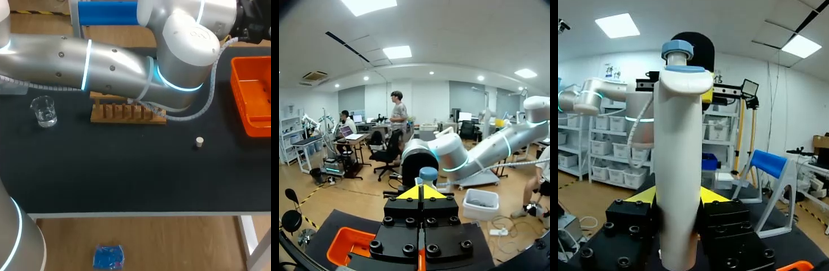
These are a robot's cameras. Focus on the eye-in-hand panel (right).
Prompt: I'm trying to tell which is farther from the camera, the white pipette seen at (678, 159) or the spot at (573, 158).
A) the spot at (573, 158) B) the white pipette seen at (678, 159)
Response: A

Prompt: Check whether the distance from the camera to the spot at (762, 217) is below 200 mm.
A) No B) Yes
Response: A

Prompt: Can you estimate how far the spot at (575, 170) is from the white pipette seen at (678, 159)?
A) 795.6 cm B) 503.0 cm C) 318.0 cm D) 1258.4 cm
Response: C

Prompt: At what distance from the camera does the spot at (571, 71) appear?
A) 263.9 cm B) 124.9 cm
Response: A

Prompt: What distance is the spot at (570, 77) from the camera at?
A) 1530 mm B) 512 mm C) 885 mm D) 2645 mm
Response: D

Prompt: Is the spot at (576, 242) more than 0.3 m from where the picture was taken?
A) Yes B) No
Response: A

